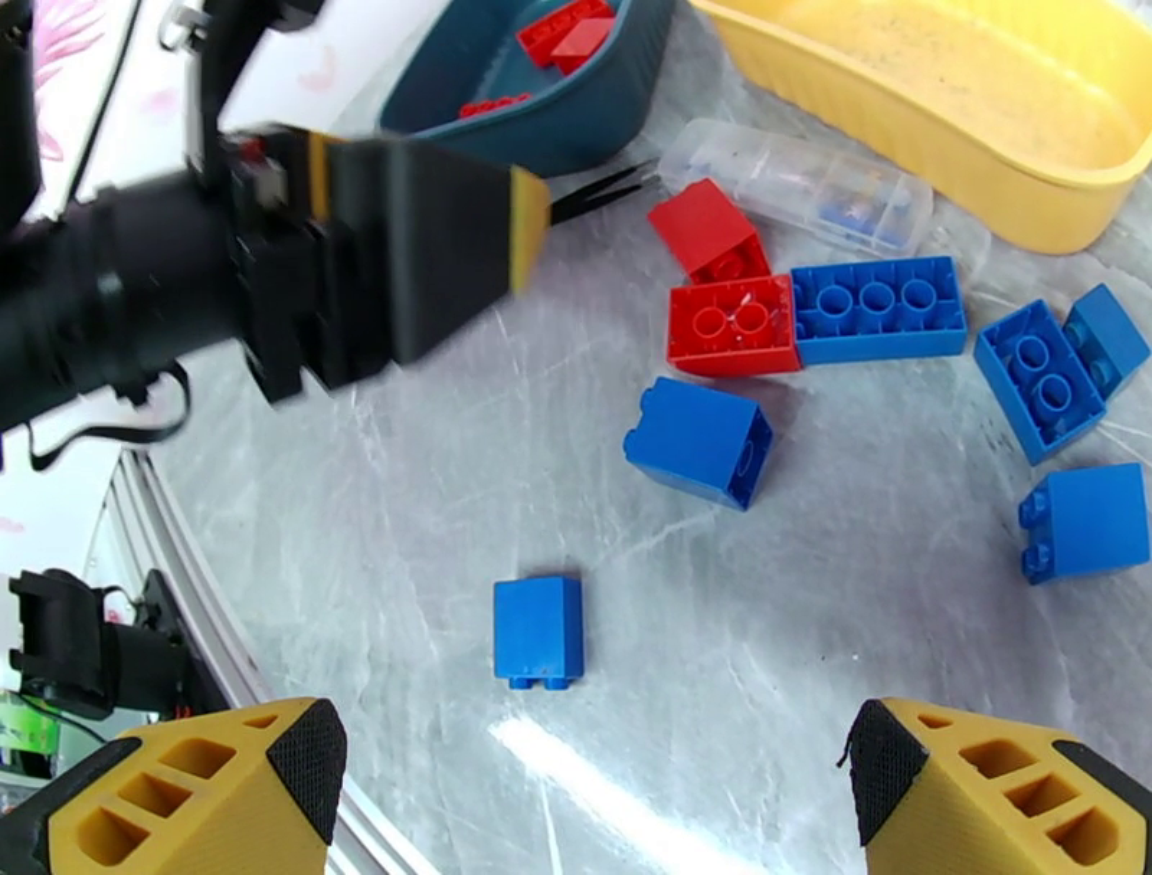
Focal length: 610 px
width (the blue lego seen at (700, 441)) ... 0.034 m
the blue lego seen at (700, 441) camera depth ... 0.197 m
